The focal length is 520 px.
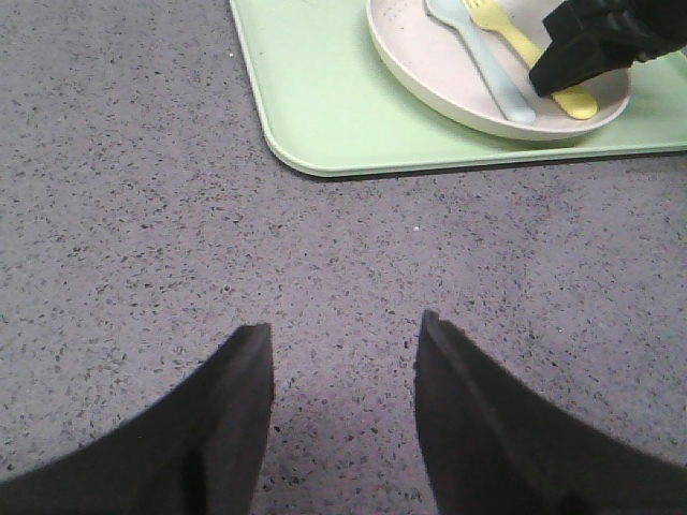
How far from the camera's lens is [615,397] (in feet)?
0.856

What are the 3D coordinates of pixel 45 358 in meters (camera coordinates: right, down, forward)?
(-0.122, 0.051, 0.218)

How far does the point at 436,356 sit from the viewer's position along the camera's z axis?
0.104 m

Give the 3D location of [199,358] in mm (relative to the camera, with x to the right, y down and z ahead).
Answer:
(-63, 55, 231)

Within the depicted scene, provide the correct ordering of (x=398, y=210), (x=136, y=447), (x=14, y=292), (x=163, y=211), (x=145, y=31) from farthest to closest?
1. (x=145, y=31)
2. (x=398, y=210)
3. (x=163, y=211)
4. (x=14, y=292)
5. (x=136, y=447)

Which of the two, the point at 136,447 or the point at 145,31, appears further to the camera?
the point at 145,31

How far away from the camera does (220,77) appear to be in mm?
338

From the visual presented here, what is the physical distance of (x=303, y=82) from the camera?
35.0 centimetres

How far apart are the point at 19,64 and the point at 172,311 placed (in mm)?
187

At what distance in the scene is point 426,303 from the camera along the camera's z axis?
0.270 metres

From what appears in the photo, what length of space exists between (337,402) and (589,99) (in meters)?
0.283

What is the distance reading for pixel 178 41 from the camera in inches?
13.80

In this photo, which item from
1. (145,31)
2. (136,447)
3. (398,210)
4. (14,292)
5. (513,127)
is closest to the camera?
(136,447)

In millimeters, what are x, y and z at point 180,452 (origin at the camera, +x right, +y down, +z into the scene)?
(-21, 28, 68)

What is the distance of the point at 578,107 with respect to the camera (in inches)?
14.55

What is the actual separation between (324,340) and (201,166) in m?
0.121

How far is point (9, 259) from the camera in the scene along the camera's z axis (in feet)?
0.786

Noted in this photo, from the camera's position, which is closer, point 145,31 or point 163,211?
point 163,211

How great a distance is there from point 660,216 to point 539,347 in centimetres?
14.9

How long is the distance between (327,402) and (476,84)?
256 millimetres

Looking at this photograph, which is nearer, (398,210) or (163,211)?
(163,211)

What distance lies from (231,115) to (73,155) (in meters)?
0.090

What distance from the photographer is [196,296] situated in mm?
247
